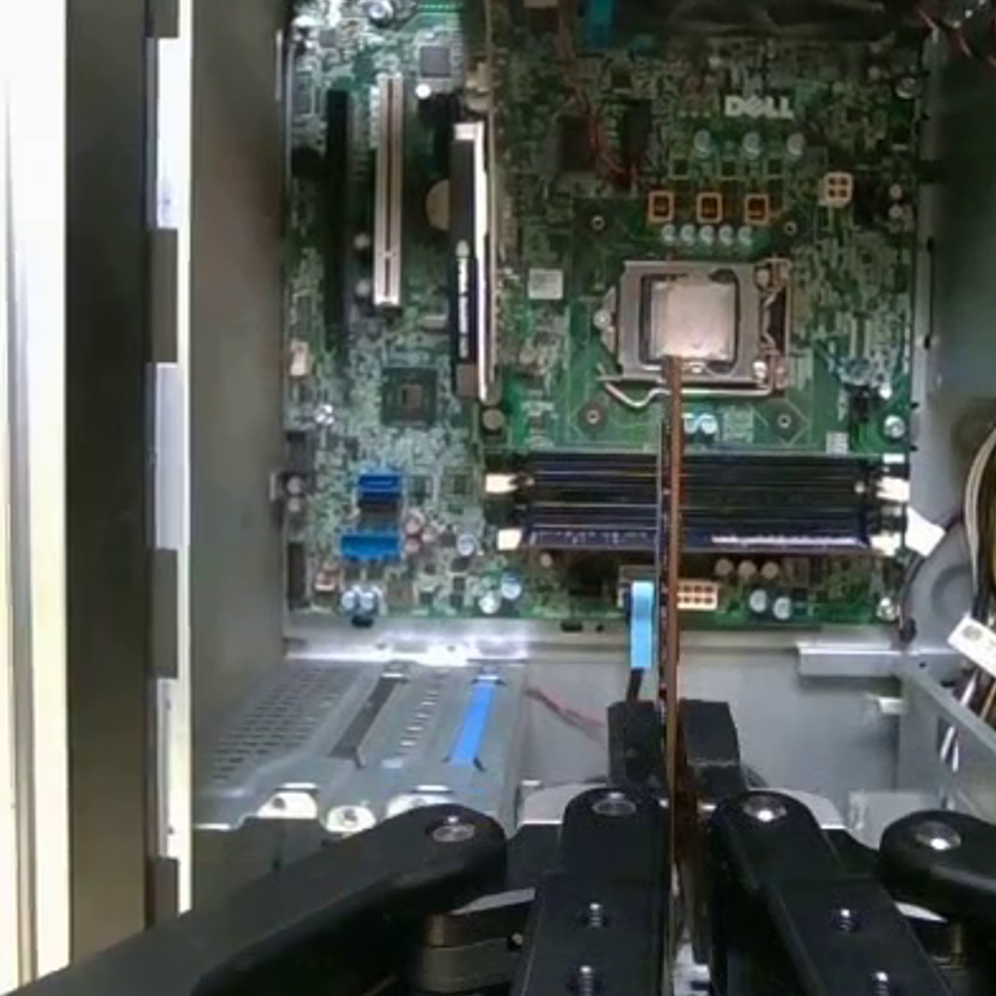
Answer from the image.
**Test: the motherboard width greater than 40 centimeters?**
No

